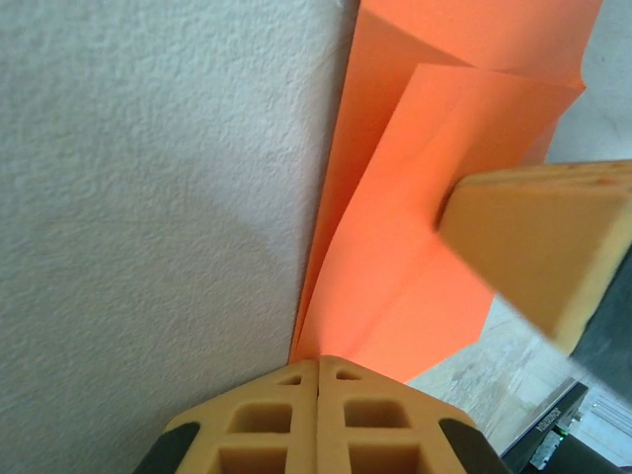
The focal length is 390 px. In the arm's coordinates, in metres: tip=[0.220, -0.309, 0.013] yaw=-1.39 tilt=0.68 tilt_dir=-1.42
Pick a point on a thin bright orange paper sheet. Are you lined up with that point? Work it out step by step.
Thin bright orange paper sheet: at (459, 86)
Where the gripper would land if lowered vertically: (314, 374)
Error right in the picture: about 0.036 m
Error up in the picture: about 0.065 m
Picture right, in the arm's axes = (cos(yaw), sin(yaw)) = (cos(-1.39), sin(-1.39)) = (0.180, -0.984)
Picture up, in the arm's axes = (-sin(yaw), cos(yaw)) = (0.984, 0.180)
Move = error right * picture right + error up * picture up = 0.036 * (0.180, -0.984) + 0.065 * (0.984, 0.180) = (0.070, -0.024) m
Target = tip + move = (0.220, -0.309) + (0.070, -0.024) = (0.290, -0.333) m
Distance to move = sqrt(0.070^2 + (-0.024)^2) = 0.074 m
Lined up (within 0.02 m)? 0.074 >= 0.02, so no
